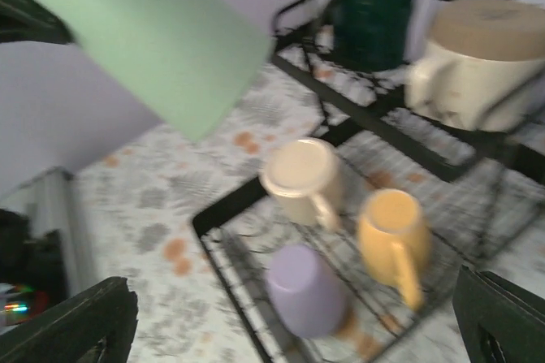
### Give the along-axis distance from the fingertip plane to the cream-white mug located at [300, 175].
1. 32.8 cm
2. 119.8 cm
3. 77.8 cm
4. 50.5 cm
1.

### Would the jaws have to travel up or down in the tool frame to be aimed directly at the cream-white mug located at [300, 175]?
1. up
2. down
2.

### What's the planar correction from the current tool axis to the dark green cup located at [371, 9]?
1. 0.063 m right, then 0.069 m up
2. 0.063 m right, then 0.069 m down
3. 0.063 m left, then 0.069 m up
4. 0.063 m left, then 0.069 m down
1.

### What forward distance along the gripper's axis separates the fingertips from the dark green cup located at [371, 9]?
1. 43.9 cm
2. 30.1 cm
2.

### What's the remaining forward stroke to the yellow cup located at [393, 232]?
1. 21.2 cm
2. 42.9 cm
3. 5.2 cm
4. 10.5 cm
1.

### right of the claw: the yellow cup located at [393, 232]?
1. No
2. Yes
2.

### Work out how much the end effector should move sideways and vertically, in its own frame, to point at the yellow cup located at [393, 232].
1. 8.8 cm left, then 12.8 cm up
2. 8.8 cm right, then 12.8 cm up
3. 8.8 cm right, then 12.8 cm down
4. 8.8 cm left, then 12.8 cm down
3.

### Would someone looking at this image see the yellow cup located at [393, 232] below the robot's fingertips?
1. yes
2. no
2.

